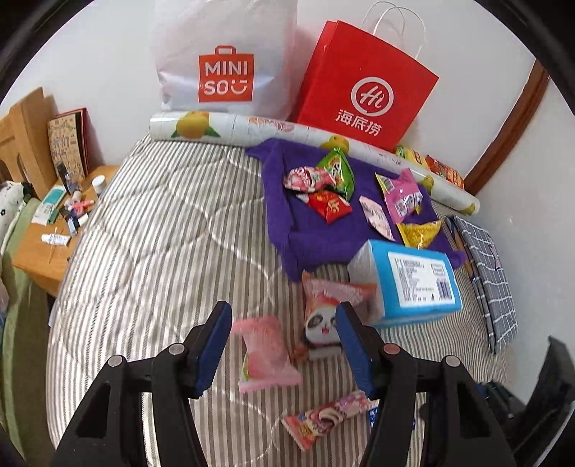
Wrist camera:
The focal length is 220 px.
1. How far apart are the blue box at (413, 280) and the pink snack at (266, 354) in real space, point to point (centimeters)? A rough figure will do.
Looks like 17 cm.
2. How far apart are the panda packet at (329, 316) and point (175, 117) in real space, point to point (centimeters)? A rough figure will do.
Looks like 36 cm.
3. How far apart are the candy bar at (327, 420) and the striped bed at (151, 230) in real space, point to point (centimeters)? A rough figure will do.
Looks like 27 cm.
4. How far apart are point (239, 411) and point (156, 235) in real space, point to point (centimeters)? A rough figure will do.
Looks like 21 cm.
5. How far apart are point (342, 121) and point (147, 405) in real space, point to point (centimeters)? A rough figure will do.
Looks like 51 cm.
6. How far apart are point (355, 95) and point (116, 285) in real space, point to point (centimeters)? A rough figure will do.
Looks like 46 cm.
